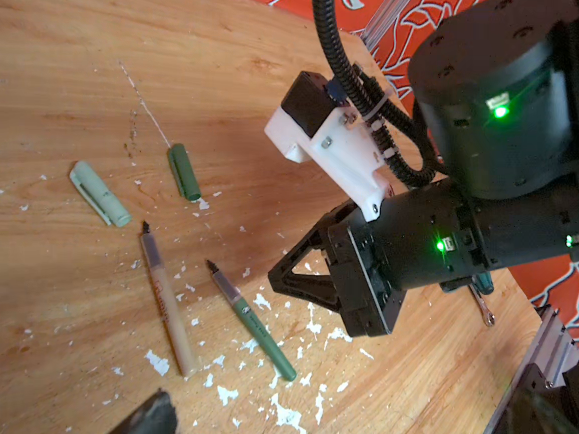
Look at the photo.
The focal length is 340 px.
Question: Would it be wrong to say the gripper is to the left of the green pen located at [230, 291] in the wrist camera image?
Answer: yes

Question: If this photo were printed and then turned round through a half circle, which side would the tan pen located at [187, 361] be on, right or left?
Answer: right

